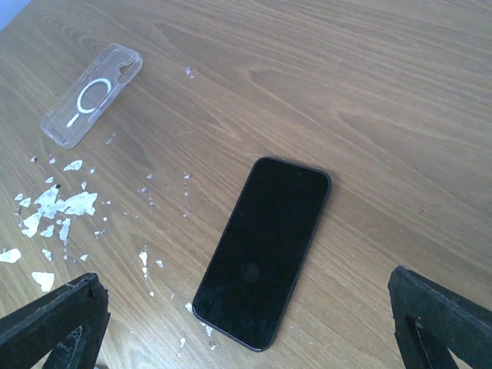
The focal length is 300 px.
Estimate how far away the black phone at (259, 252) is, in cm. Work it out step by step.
Actual size ~ 14.6 cm
Endpoints: (226, 335), (296, 164)
Apparent size = sqrt((296 - 226)**2 + (335 - 164)**2) = 185 px
Depth = focal length * actual size / apparent size = 300 * 14.6 / 185 = 23.7 cm
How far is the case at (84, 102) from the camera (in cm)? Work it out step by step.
Actual size ~ 15.8 cm
Endpoints: (52, 139), (132, 49)
Apparent size = sqrt((132 - 52)**2 + (139 - 49)**2) = 120 px
Depth = focal length * actual size / apparent size = 300 * 15.8 / 120 = 39.5 cm
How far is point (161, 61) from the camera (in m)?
0.380
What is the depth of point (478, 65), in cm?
25.1
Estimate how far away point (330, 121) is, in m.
0.273
